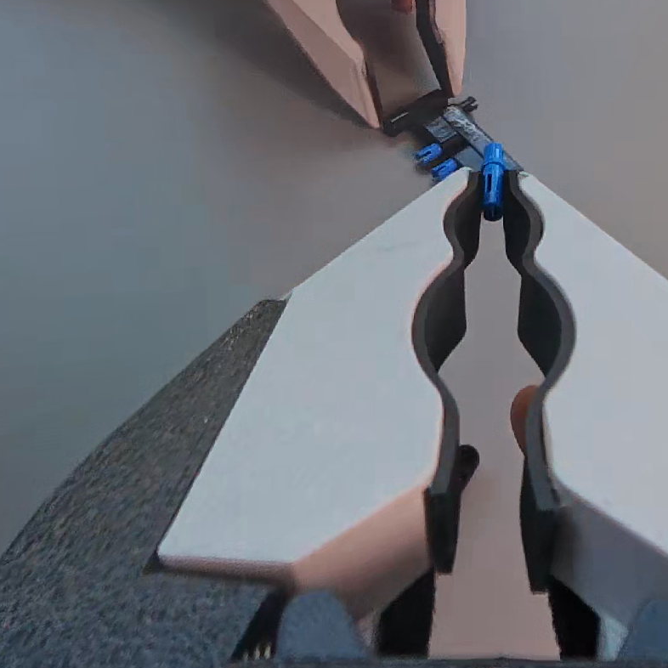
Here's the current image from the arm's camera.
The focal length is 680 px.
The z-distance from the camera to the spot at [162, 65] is 24.0 centimetres.
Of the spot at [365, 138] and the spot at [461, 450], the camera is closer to the spot at [461, 450].
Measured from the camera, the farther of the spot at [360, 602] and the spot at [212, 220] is the spot at [212, 220].
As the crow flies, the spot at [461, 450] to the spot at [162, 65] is 16.1 centimetres.
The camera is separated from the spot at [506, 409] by 19.4 centimetres.
